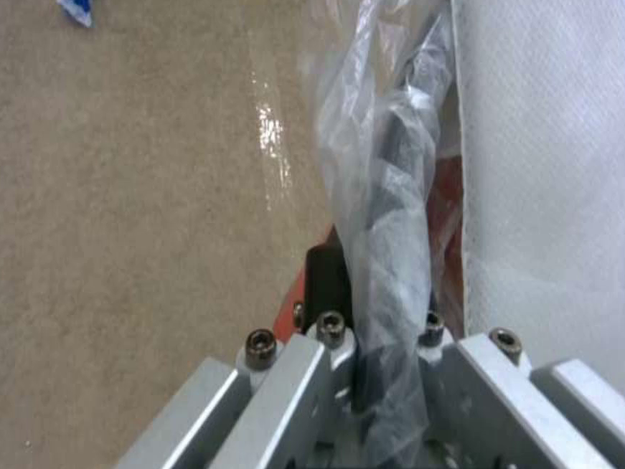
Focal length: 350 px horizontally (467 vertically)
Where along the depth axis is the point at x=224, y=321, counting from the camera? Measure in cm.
Measured from the camera, the point at x=224, y=321 is 44.7 centimetres away.
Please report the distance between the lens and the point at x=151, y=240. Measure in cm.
From the lens, the point at x=151, y=240 is about 46.2 centimetres away.
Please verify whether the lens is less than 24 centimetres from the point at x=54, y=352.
No.
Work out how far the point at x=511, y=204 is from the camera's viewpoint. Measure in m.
The point at x=511, y=204 is at a depth of 0.098 metres.
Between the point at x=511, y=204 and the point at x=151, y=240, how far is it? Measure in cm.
The distance of the point at x=151, y=240 from the point at x=511, y=204 is about 45.1 centimetres.
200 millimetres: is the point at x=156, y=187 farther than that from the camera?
Yes.
